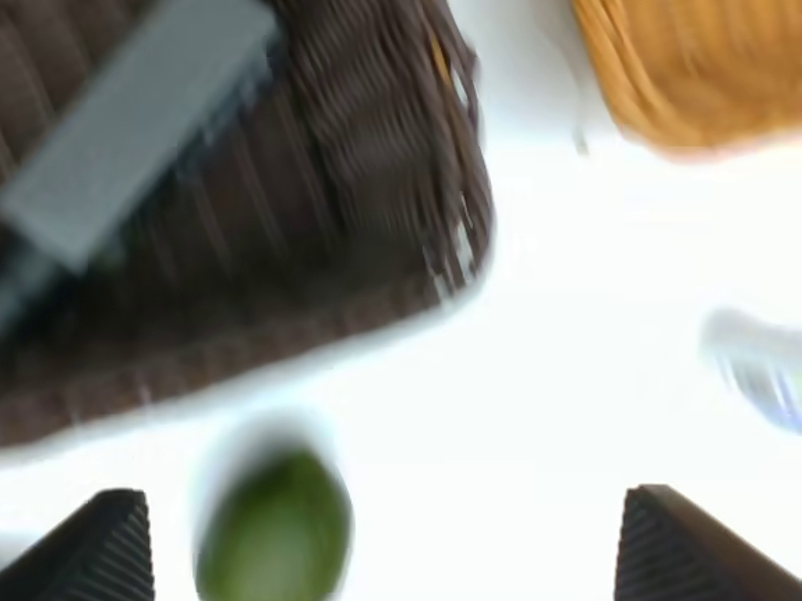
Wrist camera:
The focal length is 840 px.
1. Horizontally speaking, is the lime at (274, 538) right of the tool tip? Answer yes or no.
No
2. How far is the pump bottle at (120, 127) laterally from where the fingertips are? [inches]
Left: 3 in
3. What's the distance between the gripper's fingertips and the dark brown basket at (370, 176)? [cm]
19 cm
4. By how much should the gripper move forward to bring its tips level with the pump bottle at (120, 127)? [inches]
6 in
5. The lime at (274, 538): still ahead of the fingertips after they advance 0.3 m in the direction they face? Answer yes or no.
No
